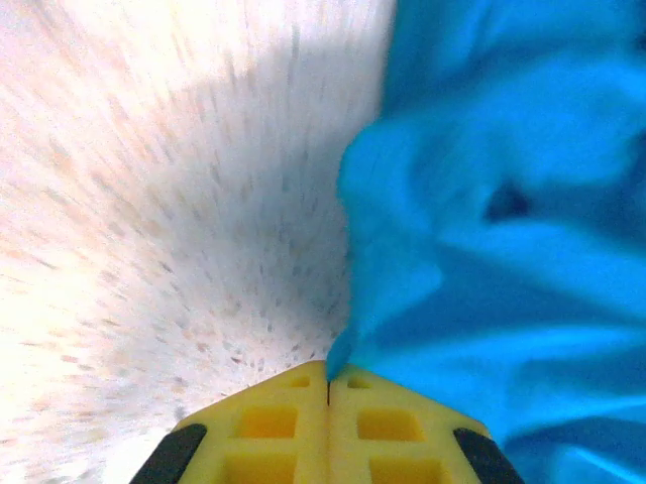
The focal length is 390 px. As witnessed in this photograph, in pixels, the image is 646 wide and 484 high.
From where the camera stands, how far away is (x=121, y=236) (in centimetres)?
12.9

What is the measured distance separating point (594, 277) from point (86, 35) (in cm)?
21.5

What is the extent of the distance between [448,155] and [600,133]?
0.077m

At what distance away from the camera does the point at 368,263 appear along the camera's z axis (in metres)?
0.157

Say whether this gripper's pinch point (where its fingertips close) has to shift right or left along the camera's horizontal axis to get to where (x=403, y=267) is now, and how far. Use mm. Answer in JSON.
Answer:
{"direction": "right", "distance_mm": 31}

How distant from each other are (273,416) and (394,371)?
101 millimetres

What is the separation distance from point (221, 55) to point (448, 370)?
0.503 ft

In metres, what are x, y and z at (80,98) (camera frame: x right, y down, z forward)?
(-0.076, -0.045, 0.121)

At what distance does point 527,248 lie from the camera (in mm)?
170

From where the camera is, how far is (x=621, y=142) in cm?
17.9

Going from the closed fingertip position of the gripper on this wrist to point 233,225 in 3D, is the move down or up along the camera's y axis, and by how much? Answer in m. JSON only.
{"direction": "up", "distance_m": 0.040}

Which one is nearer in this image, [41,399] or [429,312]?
[41,399]

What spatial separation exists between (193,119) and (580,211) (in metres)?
0.170

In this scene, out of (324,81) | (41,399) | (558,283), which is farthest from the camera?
(558,283)

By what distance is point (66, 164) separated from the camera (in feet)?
0.398

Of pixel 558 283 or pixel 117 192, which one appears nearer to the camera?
pixel 117 192

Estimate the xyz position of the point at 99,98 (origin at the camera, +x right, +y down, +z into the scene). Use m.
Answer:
(-0.071, -0.045, 0.123)

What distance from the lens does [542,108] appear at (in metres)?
0.172

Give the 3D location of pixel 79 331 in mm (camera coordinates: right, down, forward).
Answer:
(-79, 29, 126)

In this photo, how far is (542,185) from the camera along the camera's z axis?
0.576 feet

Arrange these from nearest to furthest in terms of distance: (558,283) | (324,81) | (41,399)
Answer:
1. (41,399)
2. (324,81)
3. (558,283)

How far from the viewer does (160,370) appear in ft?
0.450

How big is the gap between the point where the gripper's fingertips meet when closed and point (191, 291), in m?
0.068

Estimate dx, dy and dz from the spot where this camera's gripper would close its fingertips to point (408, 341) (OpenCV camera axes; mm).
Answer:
(34, 7, 70)

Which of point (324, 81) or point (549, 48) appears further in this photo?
point (549, 48)

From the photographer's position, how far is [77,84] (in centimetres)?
12.0

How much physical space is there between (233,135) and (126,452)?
11.7 centimetres
